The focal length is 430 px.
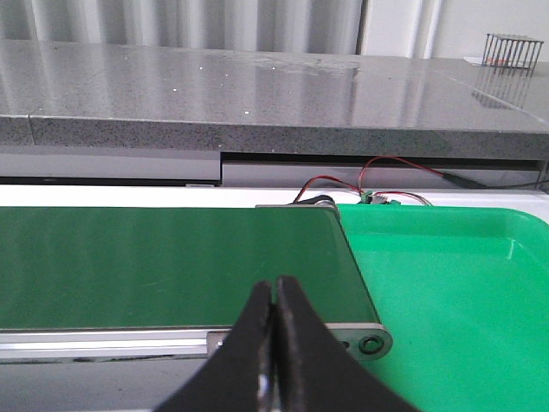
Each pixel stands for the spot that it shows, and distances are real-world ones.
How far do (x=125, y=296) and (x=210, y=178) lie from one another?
1.016 feet

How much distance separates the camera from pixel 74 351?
25.8 centimetres

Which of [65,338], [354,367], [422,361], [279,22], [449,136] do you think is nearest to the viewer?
[354,367]

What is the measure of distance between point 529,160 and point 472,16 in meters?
0.609

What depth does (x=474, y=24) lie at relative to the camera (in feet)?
3.440

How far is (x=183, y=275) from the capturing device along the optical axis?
30.7 centimetres

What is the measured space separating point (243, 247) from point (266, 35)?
0.819 meters

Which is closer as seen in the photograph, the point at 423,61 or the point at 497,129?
the point at 497,129

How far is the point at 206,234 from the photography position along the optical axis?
0.356 metres

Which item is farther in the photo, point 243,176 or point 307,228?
point 243,176

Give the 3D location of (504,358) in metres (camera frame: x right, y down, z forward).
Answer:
(0.177, 0.117, 0.335)

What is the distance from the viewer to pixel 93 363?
0.869 feet

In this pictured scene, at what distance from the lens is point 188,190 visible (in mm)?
562

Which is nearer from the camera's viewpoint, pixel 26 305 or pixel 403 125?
pixel 26 305

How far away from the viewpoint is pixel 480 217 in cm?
48.4

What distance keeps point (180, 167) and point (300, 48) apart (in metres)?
0.600

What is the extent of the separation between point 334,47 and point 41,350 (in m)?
0.950

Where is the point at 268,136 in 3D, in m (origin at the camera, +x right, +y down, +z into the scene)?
(-0.008, -0.088, 0.536)

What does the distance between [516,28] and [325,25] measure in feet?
1.583

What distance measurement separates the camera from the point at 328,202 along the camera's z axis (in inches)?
16.10

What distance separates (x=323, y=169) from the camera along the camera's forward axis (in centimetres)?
58.0

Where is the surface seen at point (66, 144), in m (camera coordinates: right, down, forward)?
(-0.257, -0.076, 0.526)

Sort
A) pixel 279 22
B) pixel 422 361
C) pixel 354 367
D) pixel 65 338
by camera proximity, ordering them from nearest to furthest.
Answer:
pixel 354 367 → pixel 65 338 → pixel 422 361 → pixel 279 22
